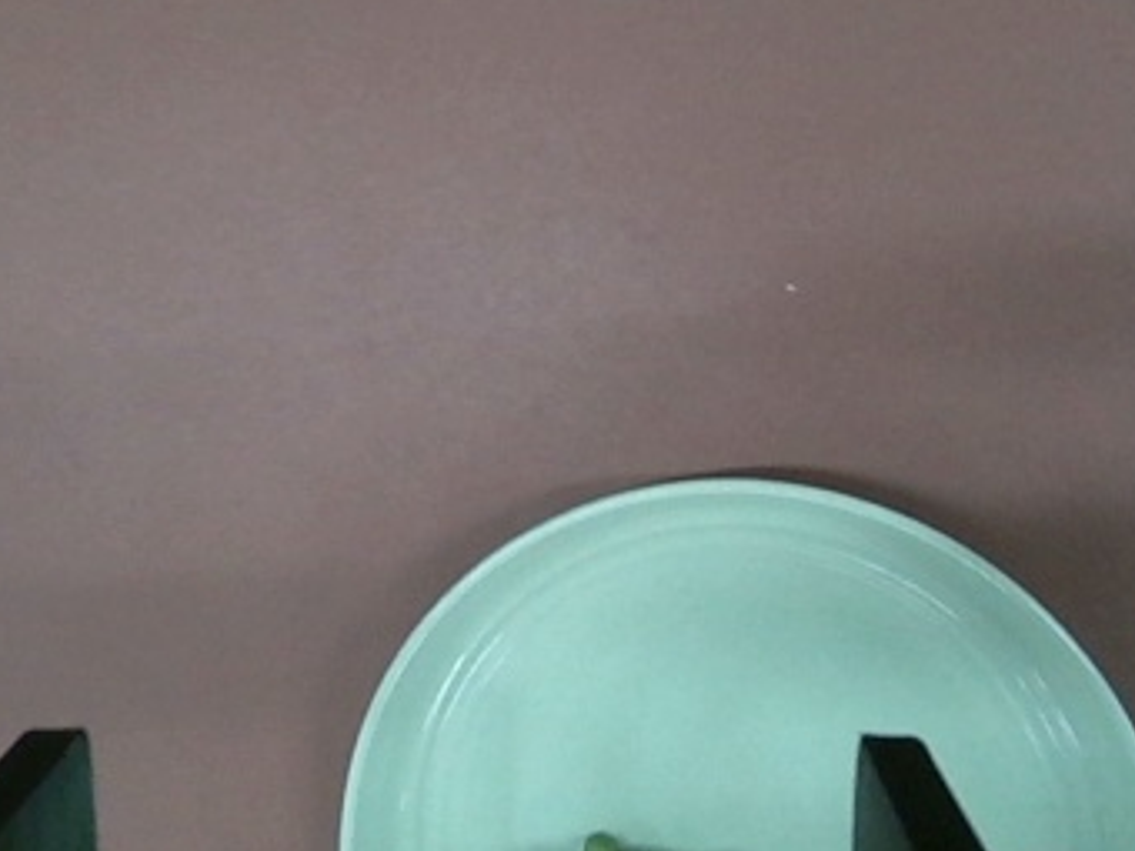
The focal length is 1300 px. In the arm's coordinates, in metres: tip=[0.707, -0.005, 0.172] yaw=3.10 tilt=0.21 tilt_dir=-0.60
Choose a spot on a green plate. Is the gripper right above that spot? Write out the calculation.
Green plate: at (665, 669)
Spot straight below the gripper: (637, 574)
Offset right in the picture ~ 0.007 m
Offset up in the picture ~ -0.025 m
Picture right, in the arm's axes = (cos(yaw), sin(yaw)) = (cos(3.10), sin(3.10)) = (-0.999, 0.042)
Picture up, in the arm's axes = (-sin(yaw), cos(yaw)) = (-0.042, -0.999)
Move = offset right * picture right + offset up * picture up = 0.007 * (-0.999, 0.042) + (-0.025) * (-0.042, -0.999) = (-0.006, 0.025) m
Goal = tip + move = (0.707, -0.005) + (-0.006, 0.025) = (0.701, 0.020) m
Length of the move = sqrt((-0.006)**2 + 0.025**2) = 0.026 m
Lined up (within 0.02 m)? 0.026 >= 0.02, so no
